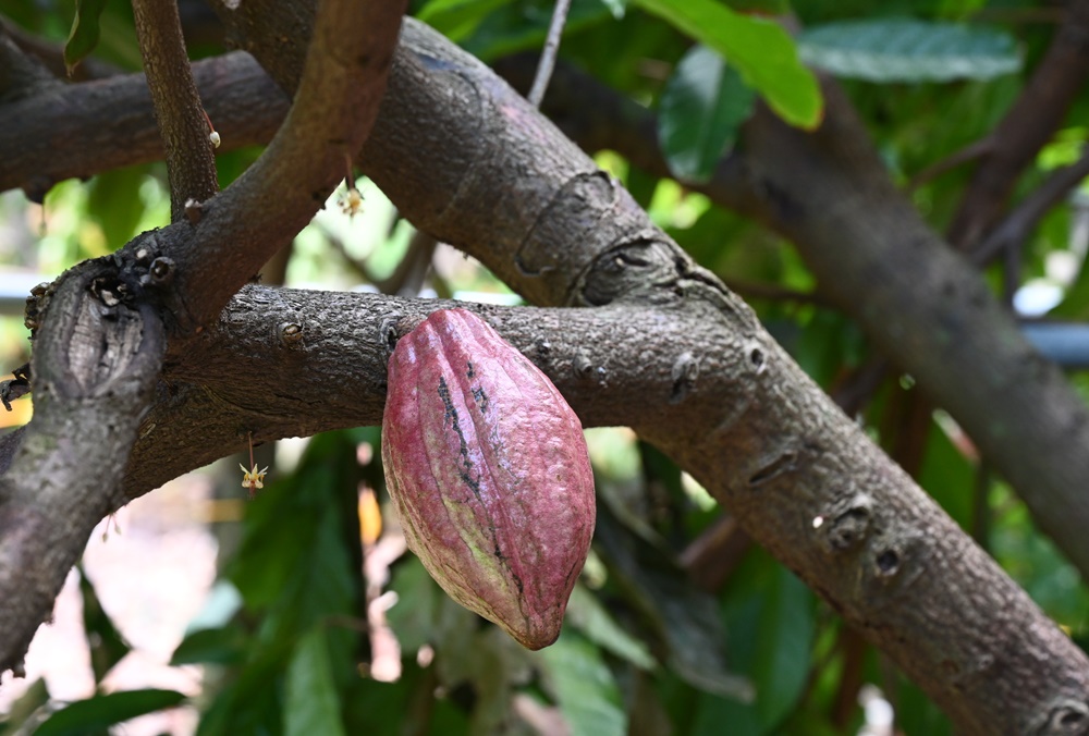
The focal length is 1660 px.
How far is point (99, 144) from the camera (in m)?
0.978
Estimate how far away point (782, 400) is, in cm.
87.5
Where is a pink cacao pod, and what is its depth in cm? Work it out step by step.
Pixel: (487, 473)
Edge pixels: (435, 313), (546, 646)
Size in the image = √((546 - 435)² + (646 - 313)²) = 351 px
Physical size ≈ 14.8 cm
Distance from the camera = focal length · physical size / size in the image = 1660 · 14.8 / 351 = 70.0 cm
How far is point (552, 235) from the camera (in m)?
0.884
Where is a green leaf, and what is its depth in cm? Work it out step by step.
Pixel: (909, 49)
Edge pixels: (798, 45), (1018, 56)
Size in the image = √((1018 - 798)² + (56 - 45)²) = 220 px
Physical size ≈ 17.6 cm
Distance from the camera = focal length · physical size / size in the image = 1660 · 17.6 / 220 = 132.8 cm
